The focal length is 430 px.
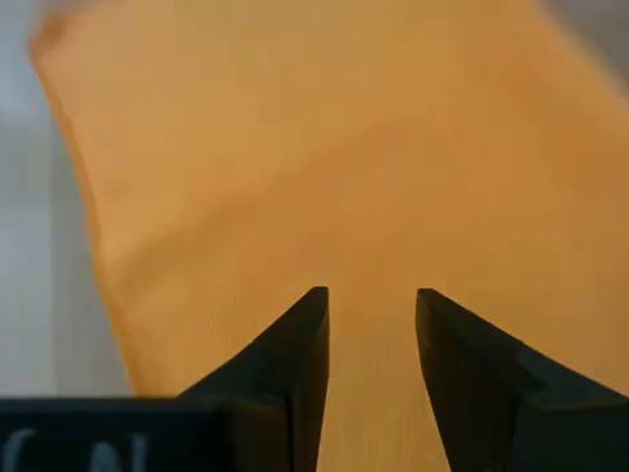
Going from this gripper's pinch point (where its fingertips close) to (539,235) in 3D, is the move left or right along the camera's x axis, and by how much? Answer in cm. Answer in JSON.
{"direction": "right", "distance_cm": 6.0}

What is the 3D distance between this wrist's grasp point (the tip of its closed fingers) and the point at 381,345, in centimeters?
4.4

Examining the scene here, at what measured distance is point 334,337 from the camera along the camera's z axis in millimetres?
153

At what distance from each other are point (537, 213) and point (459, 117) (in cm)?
4.8

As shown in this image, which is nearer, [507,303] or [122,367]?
[507,303]

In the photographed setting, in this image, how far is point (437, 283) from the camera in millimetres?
148

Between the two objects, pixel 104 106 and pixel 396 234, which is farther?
pixel 104 106

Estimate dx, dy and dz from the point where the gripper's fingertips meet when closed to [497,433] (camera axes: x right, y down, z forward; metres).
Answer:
(0.013, 0.015, -0.040)

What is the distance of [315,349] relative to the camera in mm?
75

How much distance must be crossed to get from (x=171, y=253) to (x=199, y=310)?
0.028m

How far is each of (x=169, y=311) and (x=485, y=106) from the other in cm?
14.9

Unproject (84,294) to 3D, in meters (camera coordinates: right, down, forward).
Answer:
(-0.100, 0.025, 0.191)

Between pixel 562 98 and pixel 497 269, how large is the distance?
7.0 cm

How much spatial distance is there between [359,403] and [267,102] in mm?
129

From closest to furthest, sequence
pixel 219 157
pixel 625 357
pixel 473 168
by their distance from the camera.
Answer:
pixel 625 357
pixel 473 168
pixel 219 157

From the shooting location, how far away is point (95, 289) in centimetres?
19.0

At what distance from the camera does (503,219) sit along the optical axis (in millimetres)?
147

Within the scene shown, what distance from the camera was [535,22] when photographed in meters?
0.164

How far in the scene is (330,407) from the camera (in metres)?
0.147

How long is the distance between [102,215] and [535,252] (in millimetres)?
182

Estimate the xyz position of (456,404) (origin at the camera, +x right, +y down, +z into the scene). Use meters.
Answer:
(0.029, 0.034, 0.084)

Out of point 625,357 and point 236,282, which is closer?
point 625,357

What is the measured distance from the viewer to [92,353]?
181 millimetres

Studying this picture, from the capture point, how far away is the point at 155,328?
174 mm

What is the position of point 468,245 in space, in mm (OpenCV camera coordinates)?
(55, 3, 148)

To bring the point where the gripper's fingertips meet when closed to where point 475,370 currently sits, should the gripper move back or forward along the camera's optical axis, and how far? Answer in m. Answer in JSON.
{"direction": "back", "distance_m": 0.036}

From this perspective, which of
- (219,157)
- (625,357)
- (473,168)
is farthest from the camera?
(219,157)
